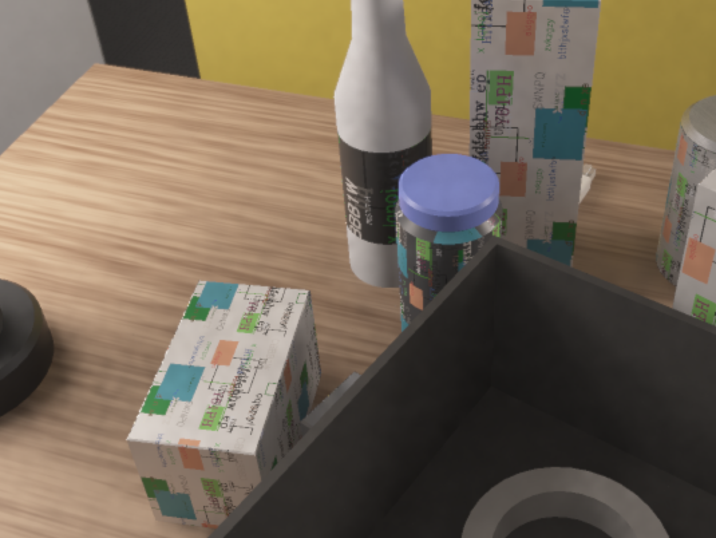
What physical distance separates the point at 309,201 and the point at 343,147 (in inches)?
5.60

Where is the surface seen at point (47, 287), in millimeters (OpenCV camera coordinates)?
(-220, 13, 710)

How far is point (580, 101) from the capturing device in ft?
1.878

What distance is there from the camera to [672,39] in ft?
3.034

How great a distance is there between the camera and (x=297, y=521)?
1.515ft

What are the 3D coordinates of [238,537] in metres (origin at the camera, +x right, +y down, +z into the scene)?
(-0.050, 0.113, 0.421)

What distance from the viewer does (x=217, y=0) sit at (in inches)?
42.45

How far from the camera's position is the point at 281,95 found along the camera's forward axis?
2.869 ft

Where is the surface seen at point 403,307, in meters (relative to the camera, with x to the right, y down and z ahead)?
(0.028, 0.024, 0.614)

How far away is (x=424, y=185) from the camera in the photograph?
0.560 metres

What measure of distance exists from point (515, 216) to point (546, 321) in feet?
0.369

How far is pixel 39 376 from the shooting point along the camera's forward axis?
635mm

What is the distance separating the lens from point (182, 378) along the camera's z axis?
53.8cm

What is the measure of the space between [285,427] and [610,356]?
182 millimetres

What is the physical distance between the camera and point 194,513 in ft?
1.793
